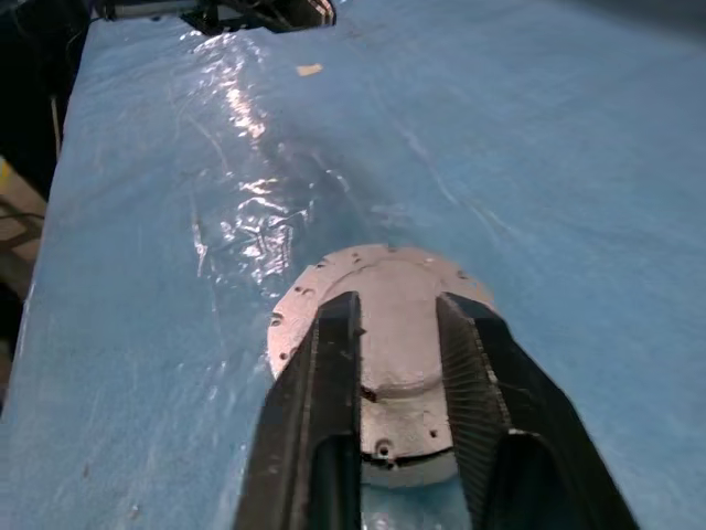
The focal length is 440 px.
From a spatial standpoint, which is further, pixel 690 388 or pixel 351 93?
pixel 351 93

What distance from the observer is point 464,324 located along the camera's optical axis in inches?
3.23

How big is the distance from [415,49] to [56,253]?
37.9 cm

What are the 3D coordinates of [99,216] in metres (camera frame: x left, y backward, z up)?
(0.202, -0.352, 0.041)

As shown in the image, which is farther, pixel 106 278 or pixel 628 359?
pixel 106 278

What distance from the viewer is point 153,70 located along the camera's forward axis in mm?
548

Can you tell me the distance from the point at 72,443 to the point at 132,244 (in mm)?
146

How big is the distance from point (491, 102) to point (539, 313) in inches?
8.22

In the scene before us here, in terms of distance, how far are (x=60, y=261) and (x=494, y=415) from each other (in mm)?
353

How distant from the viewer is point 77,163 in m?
0.421

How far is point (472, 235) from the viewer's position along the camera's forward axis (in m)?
0.260

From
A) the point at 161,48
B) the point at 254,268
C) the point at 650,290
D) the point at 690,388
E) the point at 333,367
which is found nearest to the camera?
the point at 333,367

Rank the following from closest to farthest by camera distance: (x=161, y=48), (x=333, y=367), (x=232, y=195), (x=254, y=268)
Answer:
(x=333, y=367) → (x=254, y=268) → (x=232, y=195) → (x=161, y=48)

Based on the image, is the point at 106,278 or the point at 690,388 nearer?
the point at 690,388

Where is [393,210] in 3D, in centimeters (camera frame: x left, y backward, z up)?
(-3.0, -28.9, 3.8)

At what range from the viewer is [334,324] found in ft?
0.267

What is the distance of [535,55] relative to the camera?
1.272ft

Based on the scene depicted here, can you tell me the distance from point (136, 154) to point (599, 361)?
0.410m

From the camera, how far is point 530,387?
2.63 inches

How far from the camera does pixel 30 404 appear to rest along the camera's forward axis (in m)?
0.241

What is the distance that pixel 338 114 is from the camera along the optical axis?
15.27 inches

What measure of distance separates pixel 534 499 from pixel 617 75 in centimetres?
38.4

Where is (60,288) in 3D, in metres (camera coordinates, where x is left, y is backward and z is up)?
(0.201, -0.302, -0.015)
